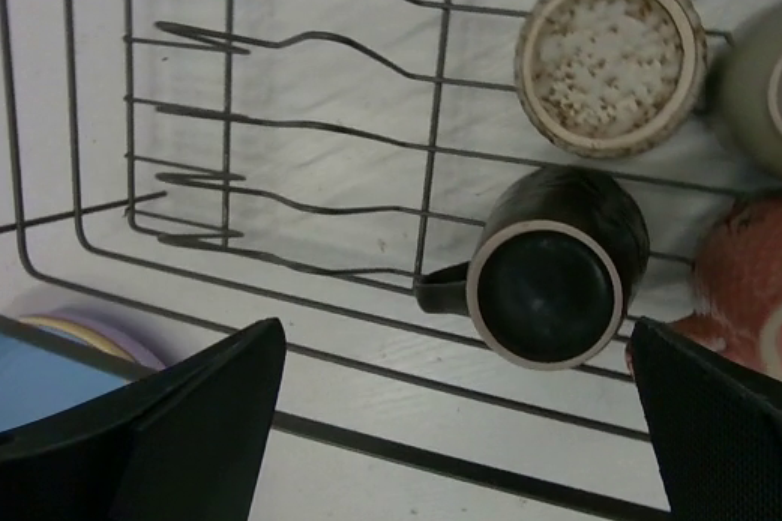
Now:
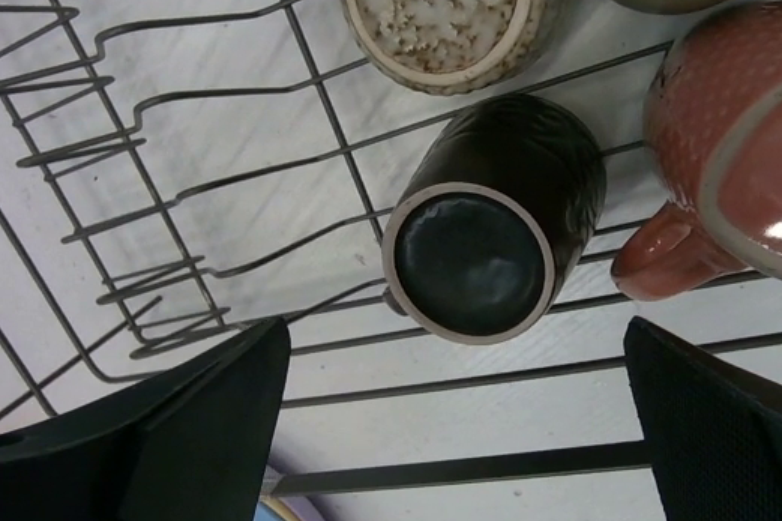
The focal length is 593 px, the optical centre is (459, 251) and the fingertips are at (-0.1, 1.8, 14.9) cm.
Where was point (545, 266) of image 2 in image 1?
[609, 325]
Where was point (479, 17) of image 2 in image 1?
[626, 104]
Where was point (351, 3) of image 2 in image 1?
[530, 42]
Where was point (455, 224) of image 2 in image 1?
[556, 260]
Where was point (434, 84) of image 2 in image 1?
[562, 138]
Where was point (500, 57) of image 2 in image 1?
[628, 144]
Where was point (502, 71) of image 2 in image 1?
[621, 154]
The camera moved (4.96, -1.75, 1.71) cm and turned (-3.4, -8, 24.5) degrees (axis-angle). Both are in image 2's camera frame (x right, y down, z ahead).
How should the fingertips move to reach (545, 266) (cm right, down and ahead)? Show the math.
Same point in image 1: (609, 325)
Lens distortion: small
Without the rotation = (609, 325) rotated by (3.4, 8, -24.5) degrees = (709, 203)
Disparity in x = 709 - 545 = 164 px
Pixels from centre = 709 - 459 = 250 px
Depth = (focal length * move right - pixels from centre * move ahead) / disparity = (593 * 4.96 - 250 * 1.71) / 164 = (2941.28 - 427.5) / 164 = 2513.78 / 164 = 15.3 cm
Right of the camera = (x - centre x) * depth / focal length = (545 - 459) * 15.3 / 593 = 2.2 cm
Down from the camera = (y - centre y) * depth / focal length = (266 - 251) * 15.3 / 593 = 0.4 cm
Offset = (right, down, depth) - fingertips = (2.2, 0.4, 15.3) - (-0.1, 1.8, 14.9) = (2.3, -1.4, 0.4) cm
Between the fingers? maybe
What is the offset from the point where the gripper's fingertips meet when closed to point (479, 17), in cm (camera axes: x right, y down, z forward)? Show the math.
Same point in image 1: (626, 104)
Lens distortion: small
Without the rotation = (626, 104) rotated by (3.4, 8, -24.5) degrees = (631, -18)
Disparity in x = 631 - 479 = 152 px
Pixels from centre = 631 - 459 = 172 px
Depth = (focal length * move right - pixels from centre * move ahead) / disparity = (593 * 4.96 - 172 * 1.71) / 152 = (2941.28 - 294.12) / 152 = 2647.16 / 152 = 17.4 cm
Right of the camera = (x - centre x) * depth / focal length = (479 - 459) * 17.4 / 593 = 0.6 cm
Down from the camera = (y - centre y) * depth / focal length = (17 - 251) * 17.4 / 593 = -6.9 cm
Offset = (right, down, depth) - fingertips = (0.6, -6.9, 17.4) - (-0.1, 1.8, 14.9) = (0.7, -8.7, 2.5) cm
Between the fingers? no
